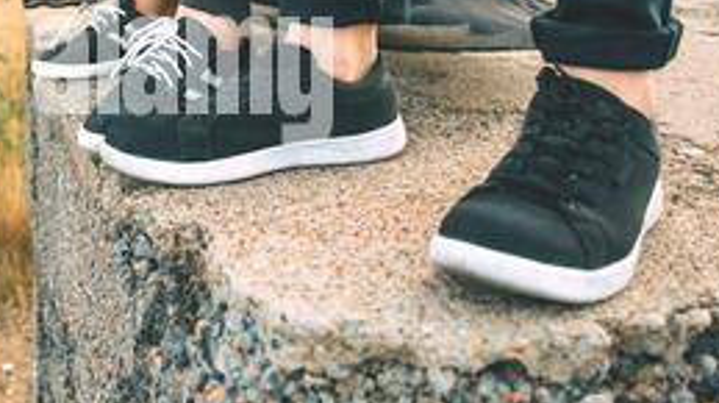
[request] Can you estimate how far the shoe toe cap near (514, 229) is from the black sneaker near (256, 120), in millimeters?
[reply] 288 mm
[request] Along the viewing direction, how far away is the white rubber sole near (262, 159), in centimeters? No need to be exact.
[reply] 110 cm
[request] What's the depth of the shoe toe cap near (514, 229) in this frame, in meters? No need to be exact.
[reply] 0.89 m
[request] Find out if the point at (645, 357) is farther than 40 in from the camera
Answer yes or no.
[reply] No
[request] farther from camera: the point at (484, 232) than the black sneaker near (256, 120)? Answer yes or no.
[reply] No
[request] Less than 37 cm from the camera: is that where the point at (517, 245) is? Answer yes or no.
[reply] No
